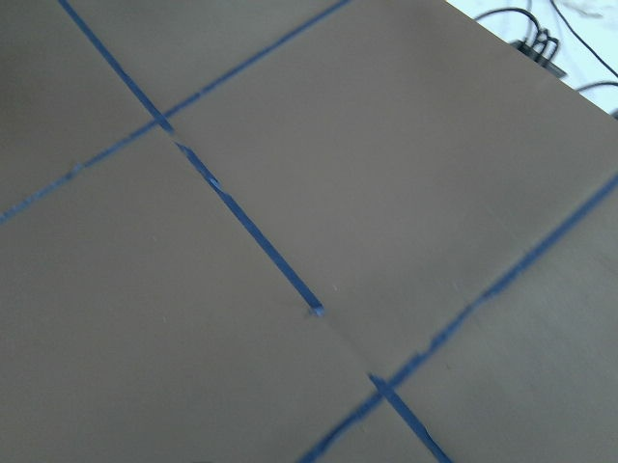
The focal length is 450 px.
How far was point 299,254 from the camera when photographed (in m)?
0.46

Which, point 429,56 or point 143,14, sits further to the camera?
point 143,14

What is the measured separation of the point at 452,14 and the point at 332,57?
17.6 centimetres

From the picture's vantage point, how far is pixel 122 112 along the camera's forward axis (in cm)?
54.8

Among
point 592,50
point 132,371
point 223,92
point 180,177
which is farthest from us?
point 592,50

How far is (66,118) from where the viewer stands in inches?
21.57

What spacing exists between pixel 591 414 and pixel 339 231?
276 millimetres

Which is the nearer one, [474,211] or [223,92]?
[474,211]

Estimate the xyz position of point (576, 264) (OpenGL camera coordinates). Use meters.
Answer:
(0.264, -0.034, -0.441)

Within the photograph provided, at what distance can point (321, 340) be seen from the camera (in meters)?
0.42

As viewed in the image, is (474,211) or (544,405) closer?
(544,405)

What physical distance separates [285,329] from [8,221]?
330mm

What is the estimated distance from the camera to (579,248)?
0.45m

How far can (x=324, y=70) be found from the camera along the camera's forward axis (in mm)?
563

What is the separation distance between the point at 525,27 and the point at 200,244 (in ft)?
2.05

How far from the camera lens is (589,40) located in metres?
0.70

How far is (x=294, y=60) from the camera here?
0.57m

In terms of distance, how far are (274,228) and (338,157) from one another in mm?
112

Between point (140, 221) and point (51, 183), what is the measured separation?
4.79 inches

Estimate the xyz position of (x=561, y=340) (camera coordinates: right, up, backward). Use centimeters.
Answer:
(23.1, -10.1, -41.0)

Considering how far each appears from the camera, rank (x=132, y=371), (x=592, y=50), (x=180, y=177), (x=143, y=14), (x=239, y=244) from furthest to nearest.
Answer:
(x=592, y=50) → (x=143, y=14) → (x=180, y=177) → (x=239, y=244) → (x=132, y=371)

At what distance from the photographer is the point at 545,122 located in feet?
1.69

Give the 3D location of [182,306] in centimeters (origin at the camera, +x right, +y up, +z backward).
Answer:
(-12.6, -7.5, -43.9)
